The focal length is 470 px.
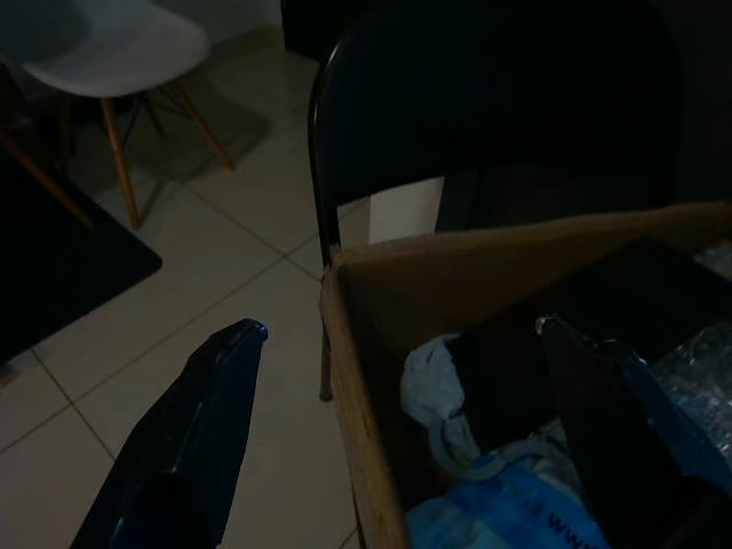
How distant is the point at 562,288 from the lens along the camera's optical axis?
1.531 feet

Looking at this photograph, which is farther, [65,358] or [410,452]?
[65,358]

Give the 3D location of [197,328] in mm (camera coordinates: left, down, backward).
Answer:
(383, 122, -1040)

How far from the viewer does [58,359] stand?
38.84 inches

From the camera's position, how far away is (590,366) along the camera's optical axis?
0.09m

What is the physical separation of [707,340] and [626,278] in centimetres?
9.6

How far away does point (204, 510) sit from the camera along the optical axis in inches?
2.92

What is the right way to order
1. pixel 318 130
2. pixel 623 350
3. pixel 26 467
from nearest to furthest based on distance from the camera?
pixel 623 350 < pixel 318 130 < pixel 26 467

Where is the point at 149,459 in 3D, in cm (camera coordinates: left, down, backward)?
(3.1, 2.6, -6.6)

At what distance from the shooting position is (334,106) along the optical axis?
43.6 centimetres

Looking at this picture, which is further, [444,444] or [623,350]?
[444,444]

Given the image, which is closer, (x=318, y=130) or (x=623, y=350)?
(x=623, y=350)

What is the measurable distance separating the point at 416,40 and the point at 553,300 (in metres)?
0.28

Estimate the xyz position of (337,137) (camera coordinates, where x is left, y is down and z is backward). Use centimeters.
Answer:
(3.1, -12.9, -44.8)

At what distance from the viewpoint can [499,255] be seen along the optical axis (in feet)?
1.43

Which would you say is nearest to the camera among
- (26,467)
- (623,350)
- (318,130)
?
(623,350)

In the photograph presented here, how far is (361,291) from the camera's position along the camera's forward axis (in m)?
0.42

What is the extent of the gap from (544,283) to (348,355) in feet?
0.83

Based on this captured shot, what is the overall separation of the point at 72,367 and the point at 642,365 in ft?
3.71

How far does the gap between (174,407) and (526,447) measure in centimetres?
35.8

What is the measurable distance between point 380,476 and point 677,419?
22.0cm

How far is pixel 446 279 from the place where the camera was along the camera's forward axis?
443mm

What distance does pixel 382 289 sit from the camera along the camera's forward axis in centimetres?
43.0
